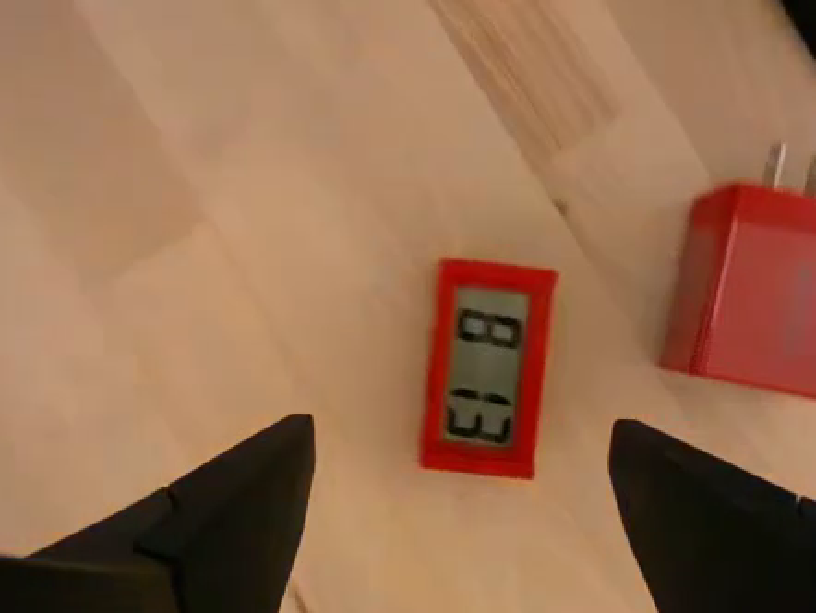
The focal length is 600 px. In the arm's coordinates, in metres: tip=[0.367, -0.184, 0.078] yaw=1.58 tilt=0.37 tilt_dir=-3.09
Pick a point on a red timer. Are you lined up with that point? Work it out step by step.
Red timer: at (490, 366)
Going straight down, the gripper lands at: (443, 408)
Gap right in the picture ~ 0.013 m
Gap up in the picture ~ 0.013 m
Picture right, in the arm's axes = (cos(yaw), sin(yaw)) = (cos(1.58), sin(1.58)) = (-0.009, 1.000)
Picture up, in the arm's axes = (-sin(yaw), cos(yaw)) = (-1.000, -0.009)
Move = gap right * picture right + gap up * picture up = 0.013 * (-0.009, 1.000) + 0.013 * (-1.000, -0.009) = (-0.013, 0.013) m
Target = tip + move = (0.367, -0.184) + (-0.013, 0.013) = (0.354, -0.171) m
Length of the move = sqrt((-0.013)**2 + 0.013**2) = 0.018 m
Lined up (within 0.02 m)? 0.018 < 0.02, so yes
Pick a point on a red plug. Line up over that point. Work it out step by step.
Red plug: at (778, 292)
Going straight down, the gripper lands at: (443, 408)
Gap right in the picture ~ 0.089 m
Gap up in the picture ~ 0.032 m
Picture right, in the arm's axes = (cos(yaw), sin(yaw)) = (cos(1.58), sin(1.58)) = (-0.009, 1.000)
Picture up, in the arm's axes = (-sin(yaw), cos(yaw)) = (-1.000, -0.009)
Move = gap right * picture right + gap up * picture up = 0.089 * (-0.009, 1.000) + 0.032 * (-1.000, -0.009) = (-0.033, 0.089) m
Target = tip + move = (0.367, -0.184) + (-0.033, 0.089) = (0.334, -0.095) m
Length of the move = sqrt((-0.033)**2 + 0.089**2) = 0.095 m
Lined up to begin with (within 0.02 m)? 0.095 >= 0.02, so no
